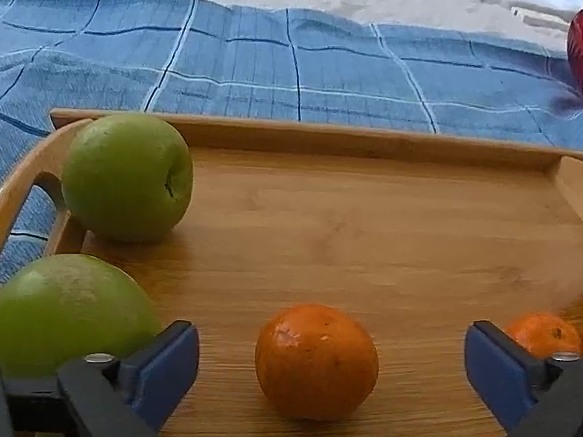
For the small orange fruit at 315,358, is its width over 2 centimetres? Yes.
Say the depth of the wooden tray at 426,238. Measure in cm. 29.1 centimetres.
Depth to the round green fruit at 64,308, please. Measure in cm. 13.9 centimetres.
